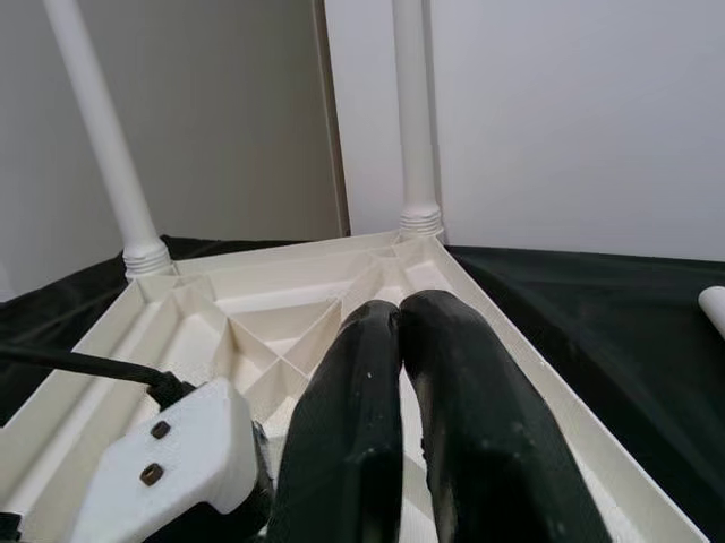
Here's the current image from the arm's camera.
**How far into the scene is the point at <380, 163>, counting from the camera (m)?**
The camera is 0.585 metres from the point at <380, 163>.

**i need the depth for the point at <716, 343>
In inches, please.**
I'd estimate 15.6 inches.

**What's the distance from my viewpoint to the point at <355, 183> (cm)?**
It's about 60.9 centimetres away.

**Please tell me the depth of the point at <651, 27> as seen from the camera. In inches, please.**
Depth: 17.1 inches.

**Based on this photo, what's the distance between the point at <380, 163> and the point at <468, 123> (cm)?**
Just about 11.8 centimetres.

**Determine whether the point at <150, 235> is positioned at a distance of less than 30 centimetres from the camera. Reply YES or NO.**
NO

